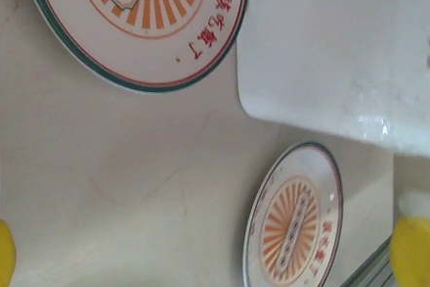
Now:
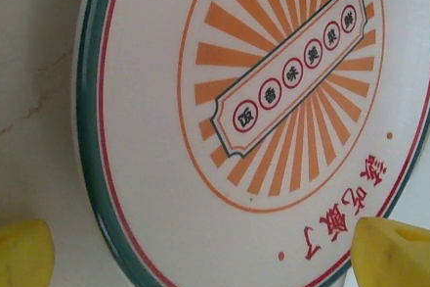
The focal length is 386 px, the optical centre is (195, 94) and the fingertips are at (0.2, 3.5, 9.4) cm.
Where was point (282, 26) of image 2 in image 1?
out of view
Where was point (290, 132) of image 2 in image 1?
out of view
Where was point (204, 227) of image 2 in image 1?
[126, 53]
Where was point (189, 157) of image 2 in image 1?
[100, 14]
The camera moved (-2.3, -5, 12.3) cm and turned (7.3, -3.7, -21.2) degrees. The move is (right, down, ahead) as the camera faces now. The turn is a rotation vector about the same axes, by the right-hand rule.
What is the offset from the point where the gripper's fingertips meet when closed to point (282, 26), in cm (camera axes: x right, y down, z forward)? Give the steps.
Same point in image 1: out of view, so can't triangulate
Estimated depth ≈ 13.2 cm
Right of the camera = (x − centre x) × depth ÷ focal length = (282 − 195) × 13.2 ÷ 386 = 3.0 cm
Down from the camera = (y − centre y) × depth ÷ focal length = (26 − 94) × 13.2 ÷ 386 = -2.3 cm
From the fingertips = (right, down, depth) − fingertips = (3.0, -2.3, 13.2) − (0.2, 3.5, 9.4) = (2.8, -5.8, 3.8) cm
Between the fingers? no
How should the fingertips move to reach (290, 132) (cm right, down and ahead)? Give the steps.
Same point in image 1: out of view, so can't triangulate
Estimated depth ≈ 14.6 cm
Right of the camera = (x − centre x) × depth ÷ focal length = (290 − 195) × 14.6 ÷ 386 = 3.6 cm
Down from the camera = (y − centre y) × depth ÷ focal length = (132 − 94) × 14.6 ÷ 386 = 1.4 cm
From the fingertips = (right, down, depth) − fingertips = (3.6, 1.4, 14.6) − (0.2, 3.5, 9.4) = (3.4, -2.1, 5.2) cm
Between the fingers? no
